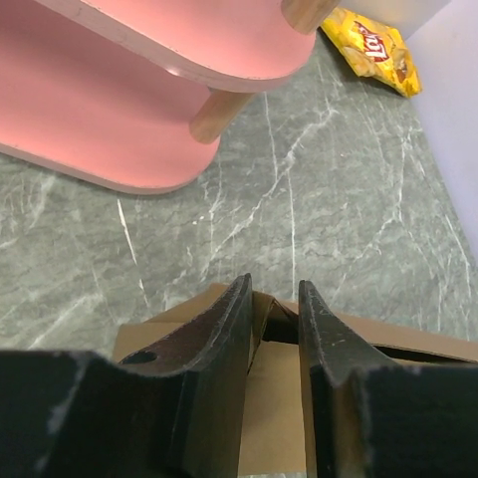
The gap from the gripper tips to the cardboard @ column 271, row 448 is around 8.7 cm.
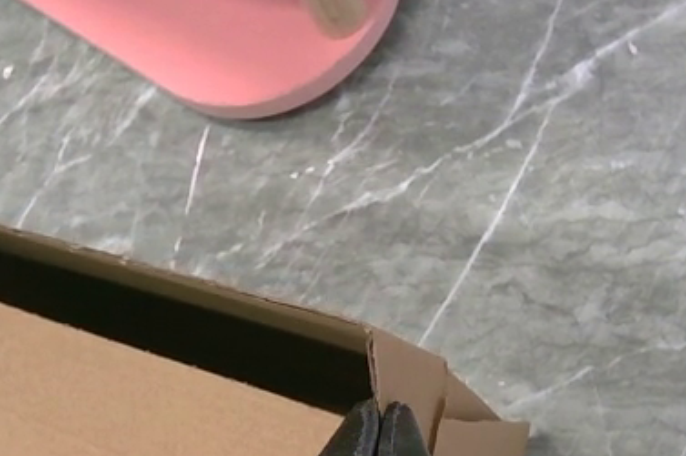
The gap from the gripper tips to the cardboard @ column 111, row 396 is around 9.8 cm.
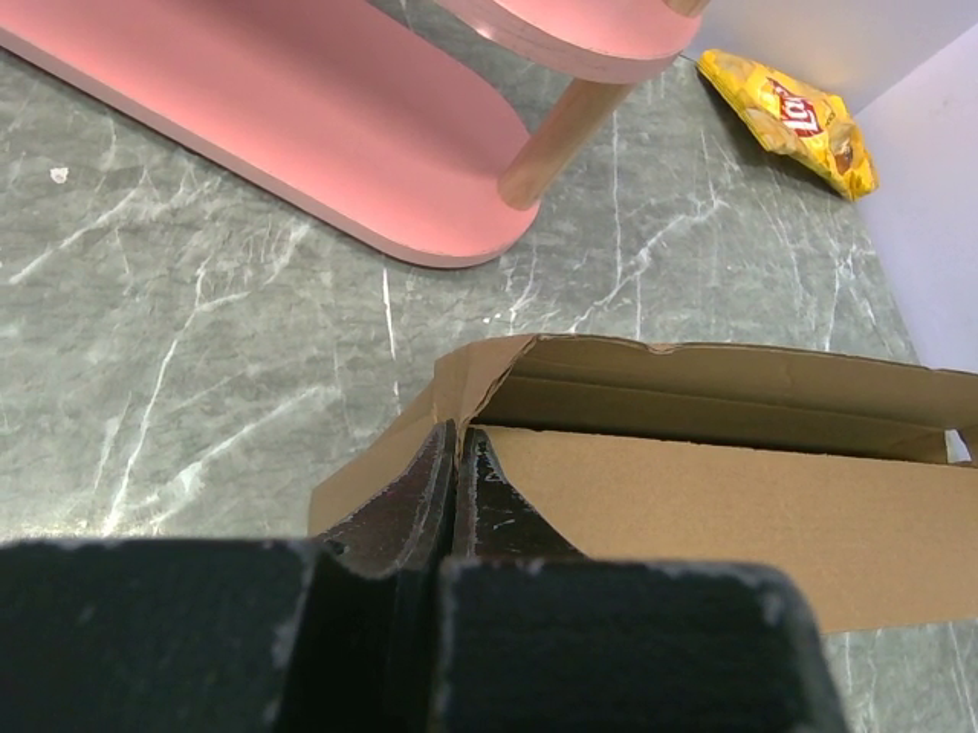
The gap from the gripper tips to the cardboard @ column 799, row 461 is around 13.3 cm.
